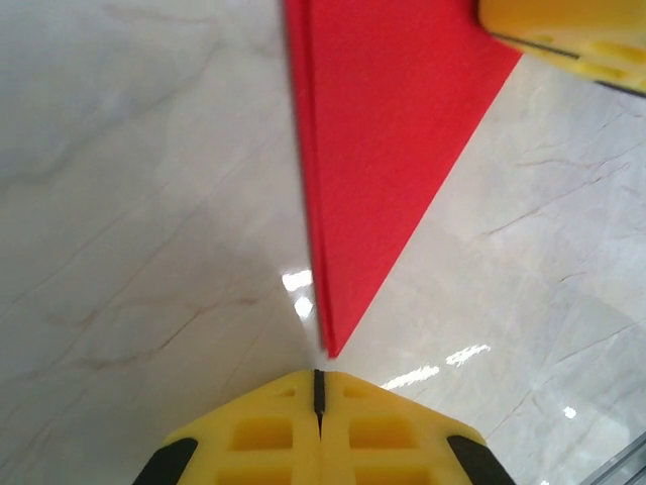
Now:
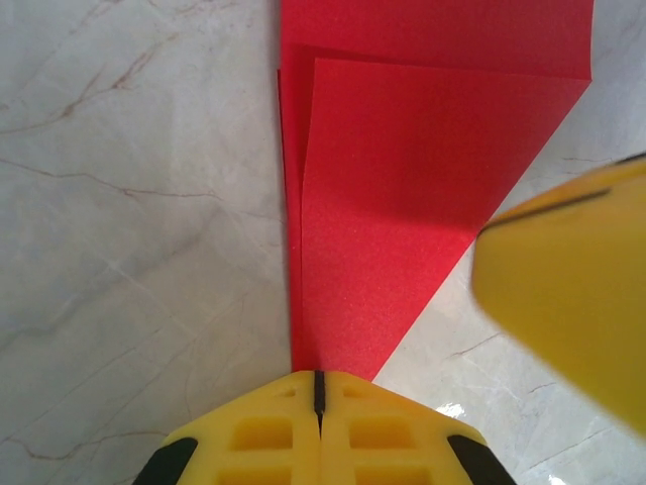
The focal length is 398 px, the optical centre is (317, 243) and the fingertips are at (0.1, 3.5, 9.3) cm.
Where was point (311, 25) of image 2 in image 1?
out of view
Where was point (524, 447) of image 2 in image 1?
[553, 339]
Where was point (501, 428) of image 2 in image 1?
[531, 318]
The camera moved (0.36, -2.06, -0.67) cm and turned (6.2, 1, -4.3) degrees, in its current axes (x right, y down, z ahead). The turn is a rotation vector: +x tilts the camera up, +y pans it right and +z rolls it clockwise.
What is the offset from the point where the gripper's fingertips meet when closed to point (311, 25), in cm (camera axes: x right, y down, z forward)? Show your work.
In image 1: out of view, so can't triangulate
Estimated depth: about 7.4 cm
Right of the camera = (x - centre x) * depth / focal length = (311 - 317) * 7.4 / 398 = -0.1 cm
Down from the camera = (y - centre y) * depth / focal length = (25 - 243) * 7.4 / 398 = -4.1 cm
Offset = (right, down, depth) - fingertips = (-0.1, -4.1, 7.4) - (0.1, 3.5, 9.3) = (-0.2, -7.6, -1.9) cm
If I closed now, would that point be between the fingertips? no
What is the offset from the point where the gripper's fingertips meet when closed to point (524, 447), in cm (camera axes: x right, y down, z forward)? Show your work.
In image 1: (553, 339)
Lens distortion: small
Without the rotation = (553, 339) rotated by (-6.2, -1, 4.3) degrees = (542, 403)
Disparity in y = 403 - 447 = -44 px
Pixels from centre = 403 - 243 = 160 px
Depth = (focal length * move down - pixels from centre * move ahead) / disparity = (398 * (-2.06) - 160 * (-0.67)) / (-44) = (-819.88 - (-107.2)) / (-44) = -712.68 / (-44) = 16.2 cm
Right of the camera: about 8.6 cm
Down from the camera: about 8.4 cm
Offset = (right, down, depth) - fingertips = (8.6, 8.4, 16.2) - (0.1, 3.5, 9.3) = (8.5, 4.9, 6.9) cm
If I closed now, would that point be between the fingertips? no
